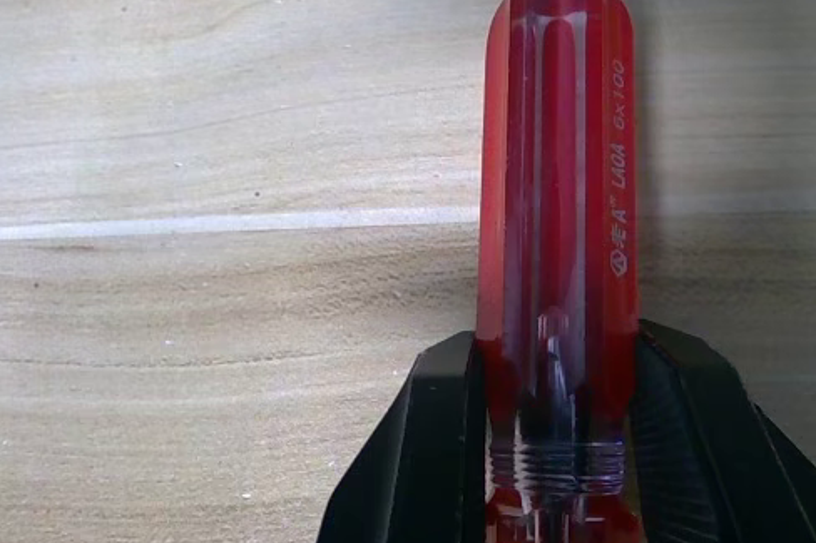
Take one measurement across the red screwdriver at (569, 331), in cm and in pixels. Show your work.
True size ≈ 2.2 cm
Edges: (477, 332), (636, 331)
Size in the image = √((636 − 477)² + (332 − 331)²) = 159 px
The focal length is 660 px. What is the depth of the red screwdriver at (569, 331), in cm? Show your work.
Depth = focal length × true size / size in the image = 660 × 2.2 / 159 = 9.1 cm
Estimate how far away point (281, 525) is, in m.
0.113
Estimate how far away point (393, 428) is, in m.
0.074
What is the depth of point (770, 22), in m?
0.120
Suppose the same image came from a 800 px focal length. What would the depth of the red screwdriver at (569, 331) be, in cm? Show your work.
Depth = focal length × true size / size in the image = 800 × 2.2 / 159 = 11.1 cm
